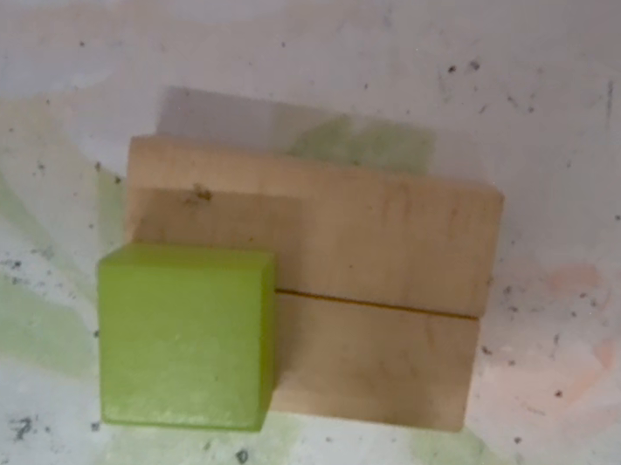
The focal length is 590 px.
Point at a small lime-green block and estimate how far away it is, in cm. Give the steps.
Pixel: (186, 315)
Opposite edges: (99, 335), (272, 337)
Apparent span = √((272 - 99)² + (337 - 335)²) = 173 px
Real span ≈ 3.0 cm
Depth = focal length × real span / apparent span = 590 × 3.0 / 173 = 10.2 cm
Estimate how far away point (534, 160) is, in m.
0.13
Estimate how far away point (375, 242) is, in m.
0.12
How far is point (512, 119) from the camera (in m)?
0.13
